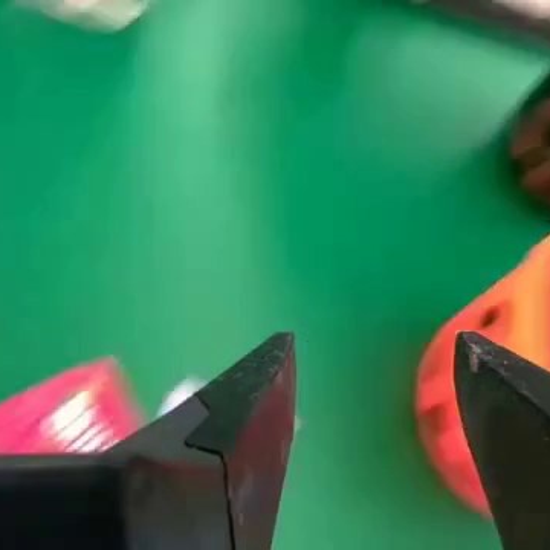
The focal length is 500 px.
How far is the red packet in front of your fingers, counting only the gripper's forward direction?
4 inches
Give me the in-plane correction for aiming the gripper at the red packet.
left: 5 inches / down: 4 inches
